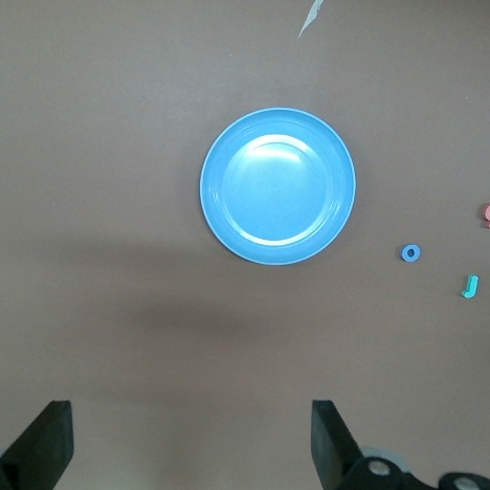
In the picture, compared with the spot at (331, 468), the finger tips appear higher.
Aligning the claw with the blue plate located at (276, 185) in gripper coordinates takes 8.5 cm right and 12.1 cm up.
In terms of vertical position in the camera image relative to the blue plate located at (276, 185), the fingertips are further down.
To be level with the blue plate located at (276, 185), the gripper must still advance 37.6 cm.
